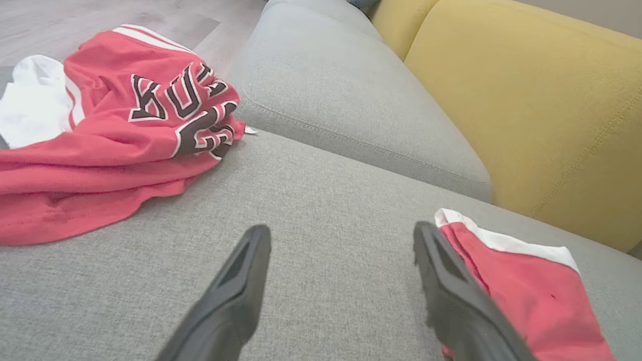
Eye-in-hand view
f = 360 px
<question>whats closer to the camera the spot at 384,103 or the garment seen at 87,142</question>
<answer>garment seen at 87,142</answer>
